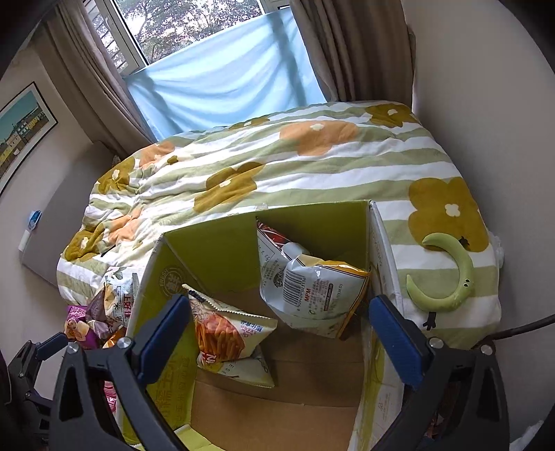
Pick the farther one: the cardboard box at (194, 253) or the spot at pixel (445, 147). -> The spot at pixel (445, 147) is the farther one.
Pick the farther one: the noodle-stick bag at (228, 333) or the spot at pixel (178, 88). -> The spot at pixel (178, 88) is the farther one.
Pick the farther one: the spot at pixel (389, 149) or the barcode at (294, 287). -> The spot at pixel (389, 149) is the farther one.
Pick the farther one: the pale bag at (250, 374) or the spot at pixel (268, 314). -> The spot at pixel (268, 314) is the farther one.
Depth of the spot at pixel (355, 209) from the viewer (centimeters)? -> It's 17.6 cm away.
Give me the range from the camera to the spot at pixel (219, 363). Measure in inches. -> The depth is 7.4 in.
